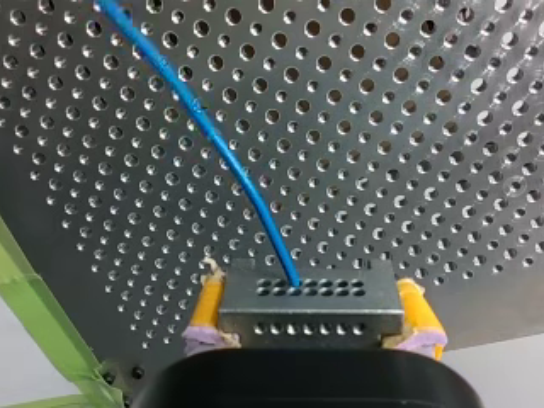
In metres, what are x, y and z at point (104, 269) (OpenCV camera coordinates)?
(-0.126, 0.049, 0.394)

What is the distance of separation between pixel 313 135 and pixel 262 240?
87 mm

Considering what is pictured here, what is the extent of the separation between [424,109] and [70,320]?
0.319 meters

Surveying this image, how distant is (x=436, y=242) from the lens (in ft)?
1.125

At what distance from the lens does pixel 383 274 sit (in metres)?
0.119

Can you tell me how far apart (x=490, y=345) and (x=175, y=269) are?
24.6 cm

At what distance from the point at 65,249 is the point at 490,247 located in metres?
0.305

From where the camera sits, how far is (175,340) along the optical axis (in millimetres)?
420

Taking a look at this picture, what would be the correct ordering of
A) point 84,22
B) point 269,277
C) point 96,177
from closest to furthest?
point 269,277 < point 84,22 < point 96,177

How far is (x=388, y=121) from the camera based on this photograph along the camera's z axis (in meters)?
0.307

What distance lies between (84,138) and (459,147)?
0.239 meters

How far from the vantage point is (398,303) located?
11.1 cm

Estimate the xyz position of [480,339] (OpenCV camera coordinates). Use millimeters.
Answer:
(158, 103, 378)

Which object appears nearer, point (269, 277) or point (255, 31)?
point (269, 277)

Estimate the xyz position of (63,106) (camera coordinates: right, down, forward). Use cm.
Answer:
(-13.0, -6.1, 33.4)

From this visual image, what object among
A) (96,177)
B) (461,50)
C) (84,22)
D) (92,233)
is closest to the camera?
(461,50)

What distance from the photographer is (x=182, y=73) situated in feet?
1.032

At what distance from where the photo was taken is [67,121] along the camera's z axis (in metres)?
0.338

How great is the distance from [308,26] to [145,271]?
213mm

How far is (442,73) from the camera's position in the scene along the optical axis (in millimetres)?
290

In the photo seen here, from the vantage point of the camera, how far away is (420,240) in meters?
0.344

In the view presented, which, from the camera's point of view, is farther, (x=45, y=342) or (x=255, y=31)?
(x=45, y=342)

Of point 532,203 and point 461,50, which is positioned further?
point 532,203
